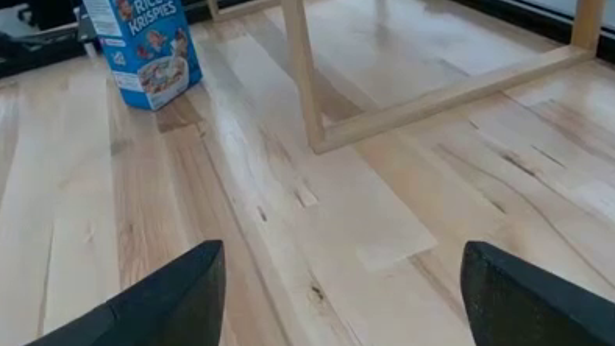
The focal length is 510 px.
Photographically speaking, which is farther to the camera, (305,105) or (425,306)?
(305,105)

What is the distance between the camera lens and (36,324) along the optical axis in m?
0.281

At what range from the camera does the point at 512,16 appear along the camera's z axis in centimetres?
51.9

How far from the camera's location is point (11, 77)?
644 mm

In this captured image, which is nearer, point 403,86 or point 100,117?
point 403,86

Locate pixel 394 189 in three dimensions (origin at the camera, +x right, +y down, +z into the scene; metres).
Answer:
(0.056, 0.011, 0.329)

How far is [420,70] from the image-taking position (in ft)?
1.529

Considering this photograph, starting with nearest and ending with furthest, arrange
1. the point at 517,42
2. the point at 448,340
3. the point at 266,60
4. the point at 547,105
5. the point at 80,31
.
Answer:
1. the point at 448,340
2. the point at 547,105
3. the point at 517,42
4. the point at 266,60
5. the point at 80,31

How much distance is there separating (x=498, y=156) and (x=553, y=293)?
0.904 feet

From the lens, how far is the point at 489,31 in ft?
1.677

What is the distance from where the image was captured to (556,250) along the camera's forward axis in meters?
0.265

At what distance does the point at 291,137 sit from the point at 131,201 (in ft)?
0.431

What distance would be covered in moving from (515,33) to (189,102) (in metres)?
0.326

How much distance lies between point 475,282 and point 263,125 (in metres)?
0.344

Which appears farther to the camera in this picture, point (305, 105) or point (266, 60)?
point (266, 60)

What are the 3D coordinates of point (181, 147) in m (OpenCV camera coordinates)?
(-0.106, -0.022, 0.423)

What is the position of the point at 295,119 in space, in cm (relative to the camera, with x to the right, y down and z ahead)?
(-1.0, -4.5, 42.8)

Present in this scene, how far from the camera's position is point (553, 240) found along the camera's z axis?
270mm

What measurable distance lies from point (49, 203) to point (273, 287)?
0.705 feet

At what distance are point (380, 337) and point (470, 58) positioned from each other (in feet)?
1.041

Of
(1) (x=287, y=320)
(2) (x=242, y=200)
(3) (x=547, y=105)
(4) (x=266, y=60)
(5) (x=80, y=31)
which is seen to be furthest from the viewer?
(5) (x=80, y=31)

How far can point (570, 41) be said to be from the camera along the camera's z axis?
0.451 metres

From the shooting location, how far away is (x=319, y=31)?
1.942 feet
